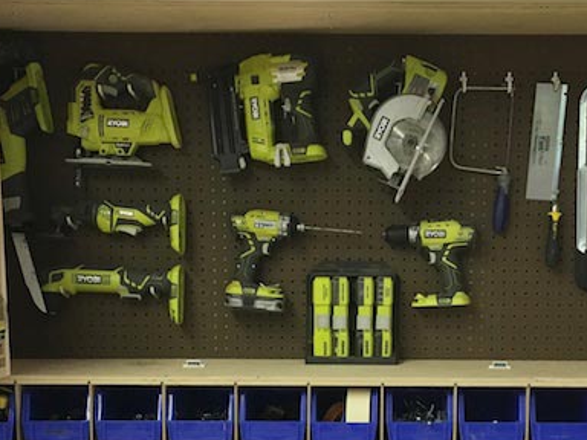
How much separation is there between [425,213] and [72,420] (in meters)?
0.84

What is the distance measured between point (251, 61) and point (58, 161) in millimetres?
491

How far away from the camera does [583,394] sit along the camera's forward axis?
51.7 inches

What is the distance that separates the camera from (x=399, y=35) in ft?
4.53

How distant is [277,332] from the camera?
1479 mm

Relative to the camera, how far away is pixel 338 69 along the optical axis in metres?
1.40

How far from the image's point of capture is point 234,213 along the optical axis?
146cm

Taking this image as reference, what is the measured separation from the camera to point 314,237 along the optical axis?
1.45 metres

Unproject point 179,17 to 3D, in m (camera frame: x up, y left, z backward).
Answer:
(0.40, 0.22, -1.29)

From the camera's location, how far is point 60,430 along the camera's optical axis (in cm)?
134

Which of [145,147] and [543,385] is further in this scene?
[145,147]

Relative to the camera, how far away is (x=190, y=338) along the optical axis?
1495 millimetres

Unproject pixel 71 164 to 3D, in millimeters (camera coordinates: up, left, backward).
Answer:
(124, 483, -1490)

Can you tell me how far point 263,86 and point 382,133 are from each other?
0.88ft

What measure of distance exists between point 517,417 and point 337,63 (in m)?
0.83

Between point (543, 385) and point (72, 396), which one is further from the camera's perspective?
point (72, 396)

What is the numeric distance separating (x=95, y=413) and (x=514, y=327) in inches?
35.1

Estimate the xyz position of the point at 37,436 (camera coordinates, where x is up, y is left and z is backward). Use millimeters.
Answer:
(-424, 497, -1352)

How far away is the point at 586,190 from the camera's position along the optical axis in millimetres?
1343

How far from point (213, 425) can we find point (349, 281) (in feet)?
1.29
